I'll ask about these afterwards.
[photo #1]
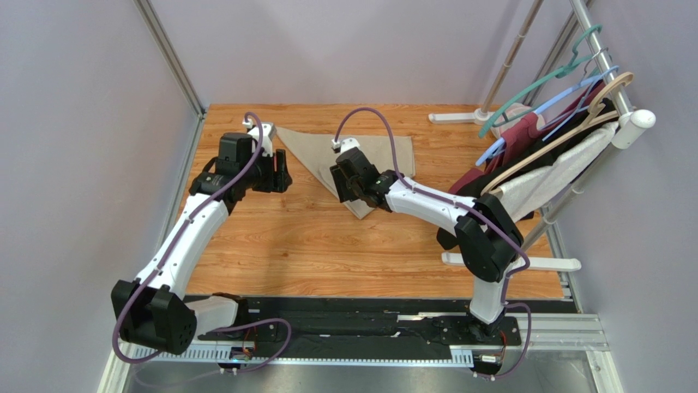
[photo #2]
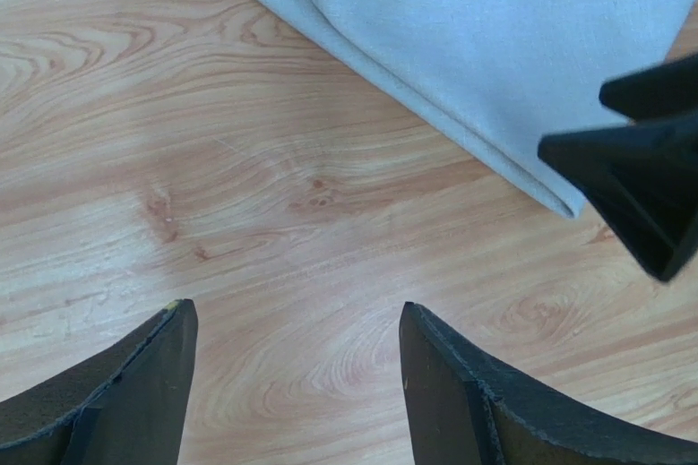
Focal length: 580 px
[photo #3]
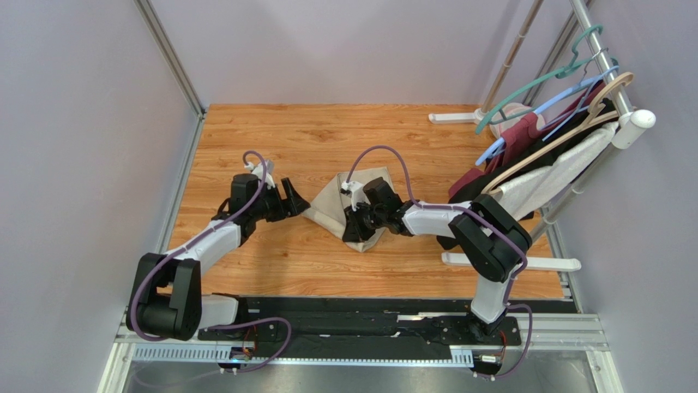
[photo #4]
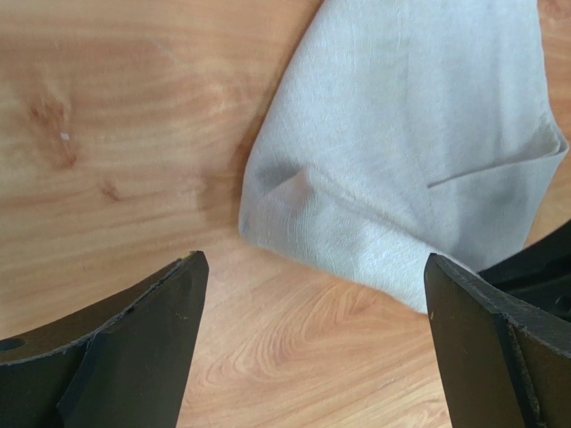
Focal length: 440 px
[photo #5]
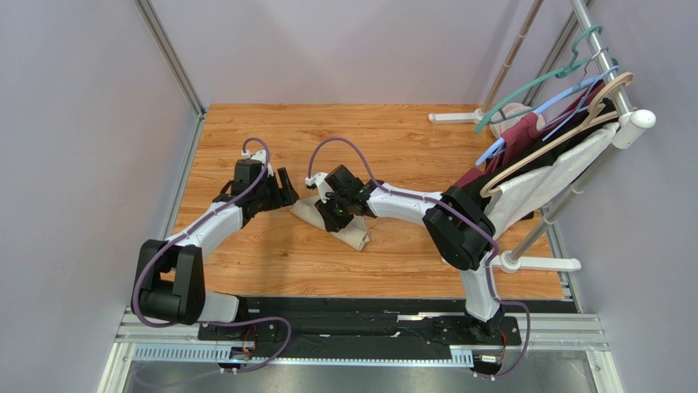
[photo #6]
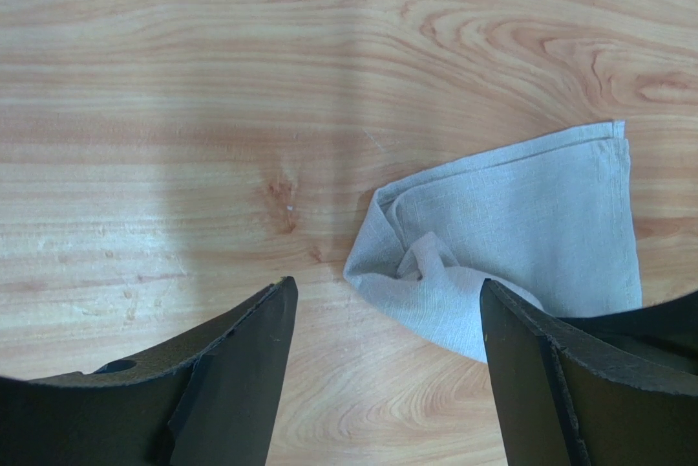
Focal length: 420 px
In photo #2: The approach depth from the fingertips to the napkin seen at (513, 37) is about 10 in.
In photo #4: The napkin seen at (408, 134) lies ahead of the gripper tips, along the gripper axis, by 5 in.
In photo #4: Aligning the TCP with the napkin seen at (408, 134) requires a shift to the right.
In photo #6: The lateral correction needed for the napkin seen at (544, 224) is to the right.
